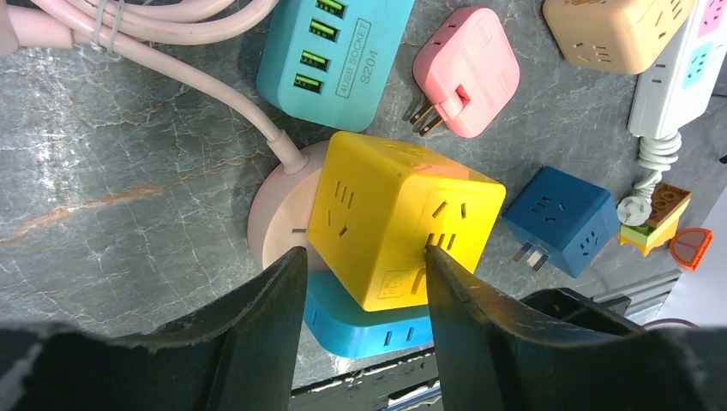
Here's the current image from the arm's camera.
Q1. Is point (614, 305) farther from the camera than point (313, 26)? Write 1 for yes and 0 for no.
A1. 1

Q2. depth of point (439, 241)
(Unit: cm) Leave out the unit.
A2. 14.9

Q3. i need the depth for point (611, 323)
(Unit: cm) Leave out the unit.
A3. 18.1

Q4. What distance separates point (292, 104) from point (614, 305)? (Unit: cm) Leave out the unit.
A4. 58.9

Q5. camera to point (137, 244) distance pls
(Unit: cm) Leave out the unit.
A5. 17.7

